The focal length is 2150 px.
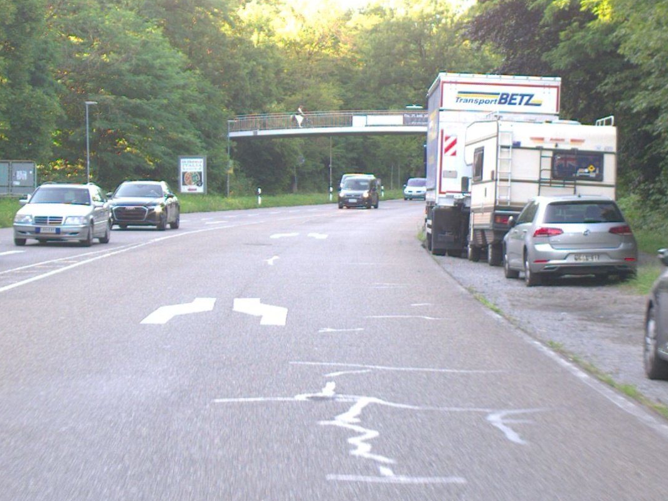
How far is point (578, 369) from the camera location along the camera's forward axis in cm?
1794

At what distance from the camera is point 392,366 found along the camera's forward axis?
705 inches

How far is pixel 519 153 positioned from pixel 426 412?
25.5 m

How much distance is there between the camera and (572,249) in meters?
33.6

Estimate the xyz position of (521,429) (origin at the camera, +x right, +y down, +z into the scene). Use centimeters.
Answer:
(117, 111, 1345)

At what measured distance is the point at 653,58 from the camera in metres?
49.0

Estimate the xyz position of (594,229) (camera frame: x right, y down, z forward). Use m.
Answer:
(4.05, -0.33, 33.64)

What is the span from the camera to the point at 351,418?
45.6 feet

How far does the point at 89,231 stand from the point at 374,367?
3090cm

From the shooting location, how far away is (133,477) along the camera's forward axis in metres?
11.0

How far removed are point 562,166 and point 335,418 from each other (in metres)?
26.3

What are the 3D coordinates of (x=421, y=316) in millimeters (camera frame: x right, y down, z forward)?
(980, 741, 24324)

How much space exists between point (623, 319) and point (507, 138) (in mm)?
15146

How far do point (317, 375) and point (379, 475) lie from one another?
5.63m

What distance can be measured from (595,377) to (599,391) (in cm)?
124

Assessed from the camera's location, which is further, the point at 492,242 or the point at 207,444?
the point at 492,242

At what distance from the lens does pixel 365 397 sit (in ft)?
50.0

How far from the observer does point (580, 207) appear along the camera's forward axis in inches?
1324

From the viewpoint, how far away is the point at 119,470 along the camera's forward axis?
1125 cm
